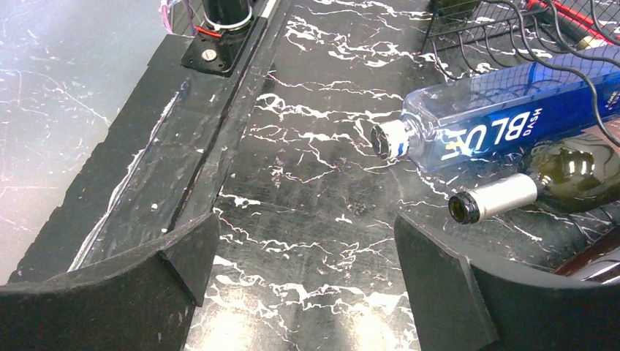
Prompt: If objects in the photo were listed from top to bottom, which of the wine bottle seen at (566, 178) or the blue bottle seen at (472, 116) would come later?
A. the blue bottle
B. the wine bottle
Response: B. the wine bottle

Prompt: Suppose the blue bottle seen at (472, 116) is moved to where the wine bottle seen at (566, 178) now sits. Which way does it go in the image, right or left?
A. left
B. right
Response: B. right

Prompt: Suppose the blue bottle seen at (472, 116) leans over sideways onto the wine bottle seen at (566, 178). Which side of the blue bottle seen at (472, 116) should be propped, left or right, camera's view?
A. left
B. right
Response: B. right

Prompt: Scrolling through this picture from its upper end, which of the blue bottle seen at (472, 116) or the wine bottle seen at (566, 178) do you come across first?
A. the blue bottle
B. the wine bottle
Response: A. the blue bottle

